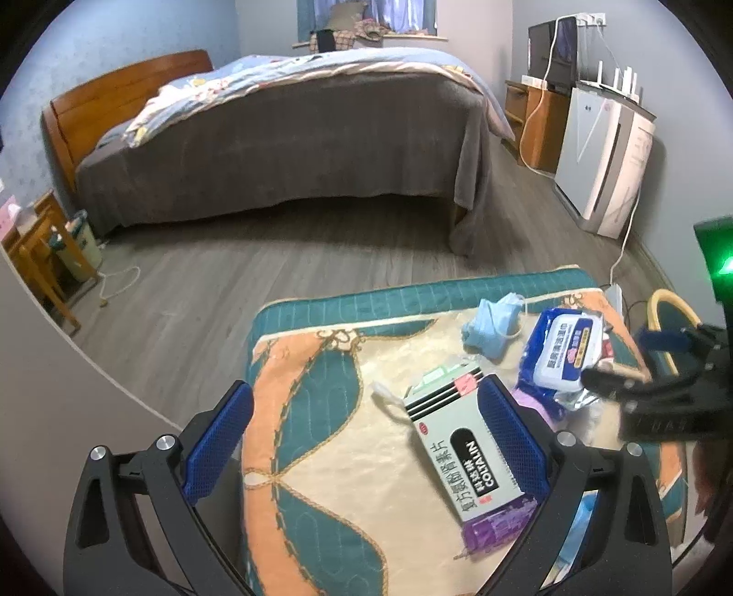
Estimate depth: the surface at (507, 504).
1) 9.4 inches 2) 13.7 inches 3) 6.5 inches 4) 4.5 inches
3) 6.5 inches
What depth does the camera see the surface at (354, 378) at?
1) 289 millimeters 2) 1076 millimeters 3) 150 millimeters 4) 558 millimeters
1) 289 millimeters
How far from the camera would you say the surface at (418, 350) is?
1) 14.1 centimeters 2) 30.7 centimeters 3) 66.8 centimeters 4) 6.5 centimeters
2) 30.7 centimeters
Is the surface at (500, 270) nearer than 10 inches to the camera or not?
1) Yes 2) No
2) No
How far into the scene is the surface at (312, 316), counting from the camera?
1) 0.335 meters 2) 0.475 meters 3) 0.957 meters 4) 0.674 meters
1) 0.335 meters
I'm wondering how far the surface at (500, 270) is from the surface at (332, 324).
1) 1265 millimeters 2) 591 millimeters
2) 591 millimeters
